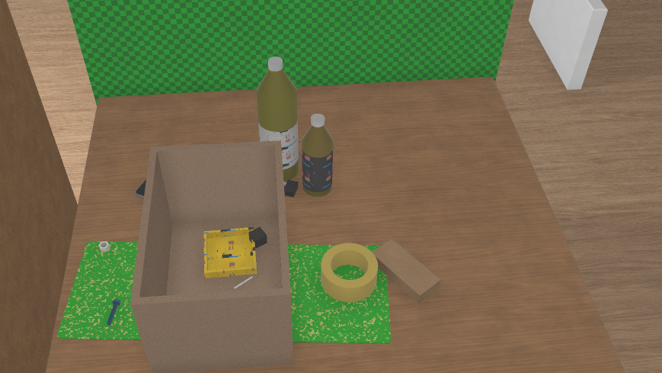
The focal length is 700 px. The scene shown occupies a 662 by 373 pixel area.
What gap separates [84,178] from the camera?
5.383ft

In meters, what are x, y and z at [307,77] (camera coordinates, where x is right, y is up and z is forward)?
(-0.063, 0.292, 1.881)

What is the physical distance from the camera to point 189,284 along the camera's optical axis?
4.684 ft

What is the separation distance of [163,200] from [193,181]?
0.07m

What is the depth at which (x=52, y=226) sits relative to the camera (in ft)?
6.21

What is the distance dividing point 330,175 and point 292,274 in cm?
26.1

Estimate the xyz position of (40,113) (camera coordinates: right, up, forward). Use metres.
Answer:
(-0.768, 0.193, 1.851)

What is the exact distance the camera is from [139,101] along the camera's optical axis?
1.84m

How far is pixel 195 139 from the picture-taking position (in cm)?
174.2

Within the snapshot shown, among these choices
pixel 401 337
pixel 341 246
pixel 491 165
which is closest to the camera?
pixel 401 337

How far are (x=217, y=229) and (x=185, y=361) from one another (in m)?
0.35

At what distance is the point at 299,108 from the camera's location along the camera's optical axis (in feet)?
6.02

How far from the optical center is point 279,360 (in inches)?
50.96

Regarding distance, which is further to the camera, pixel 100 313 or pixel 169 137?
pixel 169 137

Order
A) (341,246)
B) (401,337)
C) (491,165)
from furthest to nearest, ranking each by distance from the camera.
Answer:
(491,165) > (341,246) > (401,337)

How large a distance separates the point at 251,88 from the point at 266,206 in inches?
18.71

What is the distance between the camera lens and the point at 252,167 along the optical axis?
1444 mm

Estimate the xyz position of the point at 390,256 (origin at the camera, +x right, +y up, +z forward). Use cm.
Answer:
(12.3, -14.5, 145.3)

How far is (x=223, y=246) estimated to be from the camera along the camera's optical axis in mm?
1496

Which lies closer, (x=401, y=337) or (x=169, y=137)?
(x=401, y=337)

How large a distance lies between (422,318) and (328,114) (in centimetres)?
65.3

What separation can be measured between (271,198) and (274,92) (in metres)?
0.23

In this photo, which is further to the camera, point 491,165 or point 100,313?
point 491,165
